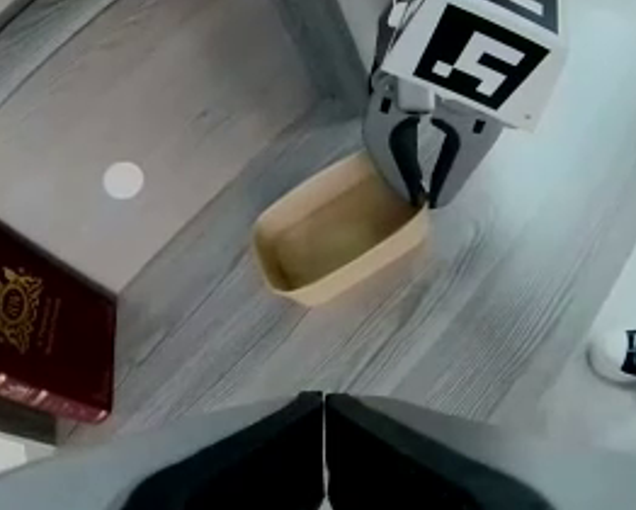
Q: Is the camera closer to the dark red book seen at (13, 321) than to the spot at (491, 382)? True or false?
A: false
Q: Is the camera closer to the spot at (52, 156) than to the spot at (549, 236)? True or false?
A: false
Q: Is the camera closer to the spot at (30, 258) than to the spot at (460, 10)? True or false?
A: false
